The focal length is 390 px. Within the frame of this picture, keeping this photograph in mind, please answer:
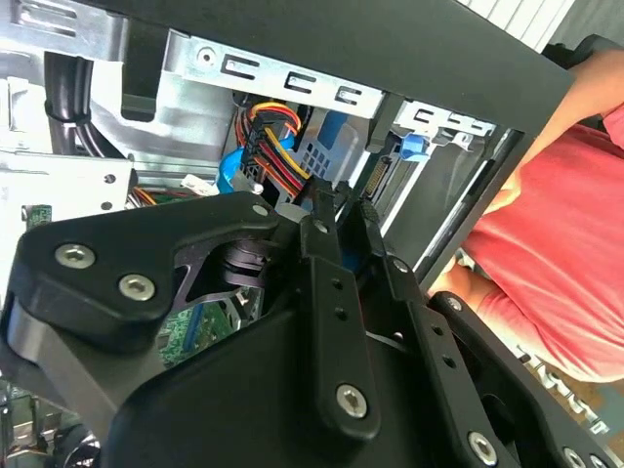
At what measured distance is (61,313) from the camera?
0.207 ft

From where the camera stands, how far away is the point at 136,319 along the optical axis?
0.06 m

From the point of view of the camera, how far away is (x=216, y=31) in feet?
0.34

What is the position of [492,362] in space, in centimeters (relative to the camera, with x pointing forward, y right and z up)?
(10.0, 4.7, -3.3)

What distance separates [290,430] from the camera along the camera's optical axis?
2.42 inches

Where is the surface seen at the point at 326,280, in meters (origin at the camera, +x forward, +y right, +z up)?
(0.090, 0.003, -0.011)

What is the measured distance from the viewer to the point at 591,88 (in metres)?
0.58

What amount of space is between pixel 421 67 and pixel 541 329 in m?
0.80

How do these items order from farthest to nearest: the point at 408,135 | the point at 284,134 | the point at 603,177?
the point at 603,177 → the point at 284,134 → the point at 408,135

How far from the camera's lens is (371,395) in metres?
0.07

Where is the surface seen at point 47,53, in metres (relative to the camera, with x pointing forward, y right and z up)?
(0.109, -0.076, 0.052)

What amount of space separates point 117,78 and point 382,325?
0.793ft

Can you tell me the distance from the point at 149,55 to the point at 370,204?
0.309 feet

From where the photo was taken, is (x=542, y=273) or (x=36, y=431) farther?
(x=542, y=273)

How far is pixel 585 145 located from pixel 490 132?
628 millimetres

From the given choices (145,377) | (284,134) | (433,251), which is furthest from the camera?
(433,251)

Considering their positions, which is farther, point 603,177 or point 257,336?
point 603,177

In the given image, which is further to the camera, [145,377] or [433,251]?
[433,251]

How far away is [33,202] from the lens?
11.2 cm

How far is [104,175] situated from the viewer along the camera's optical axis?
0.386 ft

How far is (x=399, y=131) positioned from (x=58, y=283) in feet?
0.55

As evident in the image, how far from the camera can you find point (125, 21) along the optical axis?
0.09 m

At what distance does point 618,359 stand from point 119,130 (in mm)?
884
